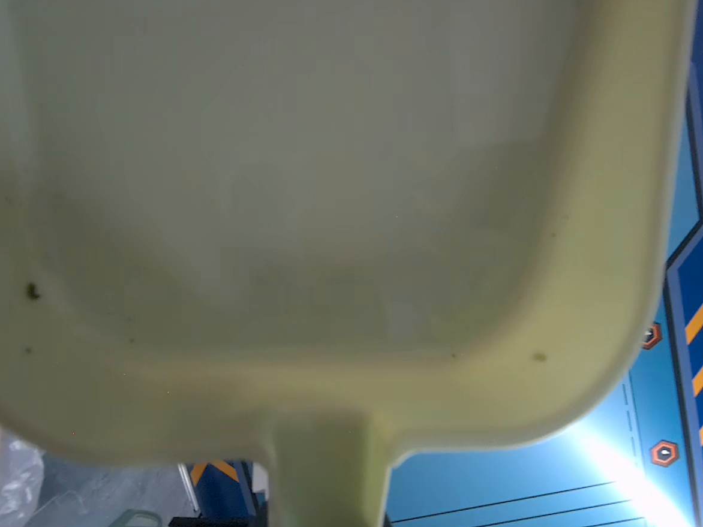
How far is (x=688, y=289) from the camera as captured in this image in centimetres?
67.5

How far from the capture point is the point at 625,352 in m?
0.07

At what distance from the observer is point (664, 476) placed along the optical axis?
718mm

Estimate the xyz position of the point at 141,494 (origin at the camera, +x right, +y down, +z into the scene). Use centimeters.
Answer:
(-30.0, 30.9, 53.3)

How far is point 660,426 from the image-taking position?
2.340ft

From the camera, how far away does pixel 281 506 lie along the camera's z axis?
0.214ft

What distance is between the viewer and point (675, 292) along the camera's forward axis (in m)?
0.68

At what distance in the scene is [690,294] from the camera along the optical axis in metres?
0.68

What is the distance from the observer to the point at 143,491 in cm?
53.8

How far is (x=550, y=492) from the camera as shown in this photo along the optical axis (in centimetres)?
77.6
